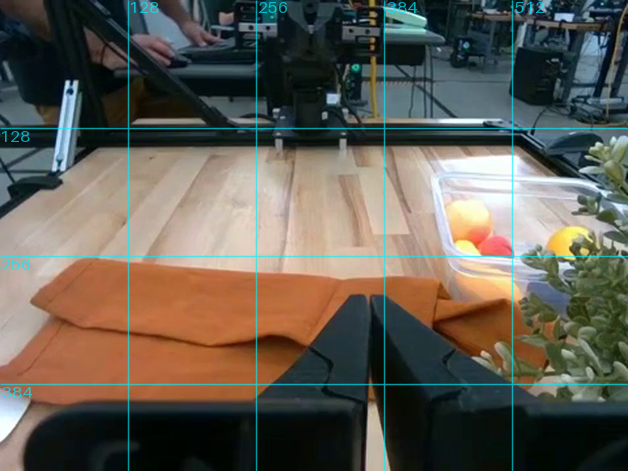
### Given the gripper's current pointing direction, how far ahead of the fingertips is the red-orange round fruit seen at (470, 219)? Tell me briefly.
The red-orange round fruit seen at (470, 219): 284 millimeters.

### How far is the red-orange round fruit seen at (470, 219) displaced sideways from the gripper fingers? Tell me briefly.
Approximately 118 millimeters to the right.

